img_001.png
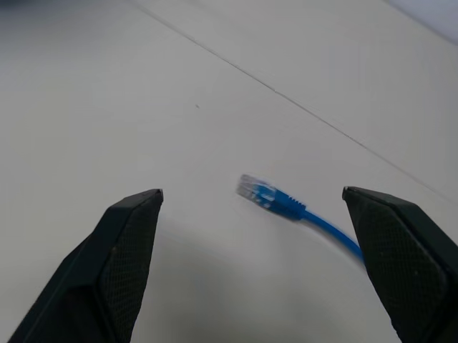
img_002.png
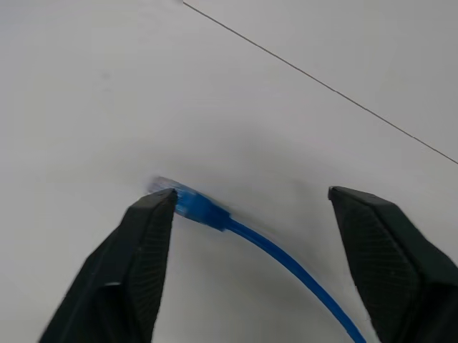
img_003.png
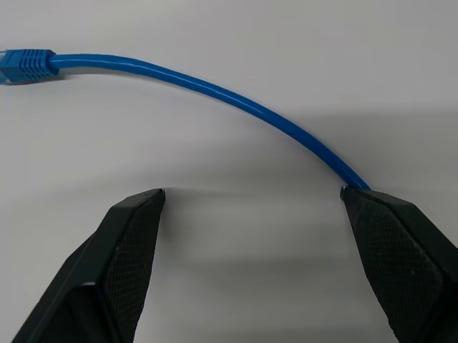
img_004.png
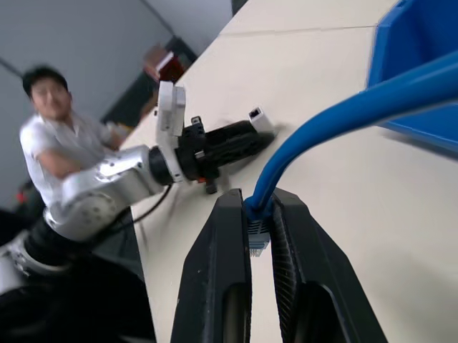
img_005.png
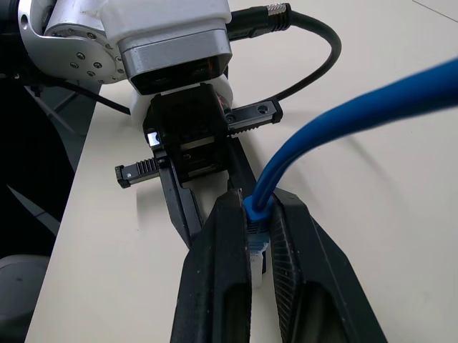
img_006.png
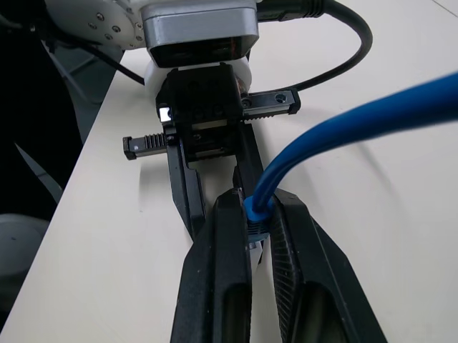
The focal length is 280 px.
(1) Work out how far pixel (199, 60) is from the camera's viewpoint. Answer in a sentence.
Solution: It's about 124 mm away.
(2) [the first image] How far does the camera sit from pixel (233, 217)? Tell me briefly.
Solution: Maybe 152 mm.
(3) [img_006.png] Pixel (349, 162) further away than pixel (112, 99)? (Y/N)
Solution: N.
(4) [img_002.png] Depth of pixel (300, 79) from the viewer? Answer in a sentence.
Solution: Pixel (300, 79) sits about 173 mm away.
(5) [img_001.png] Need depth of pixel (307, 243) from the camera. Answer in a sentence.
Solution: I'd say 158 mm.
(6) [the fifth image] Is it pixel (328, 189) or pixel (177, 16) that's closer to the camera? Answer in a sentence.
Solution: I'd say pixel (177, 16).
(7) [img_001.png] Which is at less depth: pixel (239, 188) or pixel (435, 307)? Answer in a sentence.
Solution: Pixel (435, 307) is closer.
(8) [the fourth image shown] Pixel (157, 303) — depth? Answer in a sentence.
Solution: The depth is 286 mm.
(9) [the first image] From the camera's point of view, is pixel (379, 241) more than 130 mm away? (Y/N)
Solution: N.
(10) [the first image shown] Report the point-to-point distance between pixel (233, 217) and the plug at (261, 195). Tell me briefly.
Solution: Close to 21 mm.
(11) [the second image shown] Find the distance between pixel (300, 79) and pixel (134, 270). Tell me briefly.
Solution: ~152 mm
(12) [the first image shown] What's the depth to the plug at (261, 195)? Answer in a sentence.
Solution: The depth is 160 mm.
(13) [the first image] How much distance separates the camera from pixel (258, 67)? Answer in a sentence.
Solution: I'd say 232 mm.
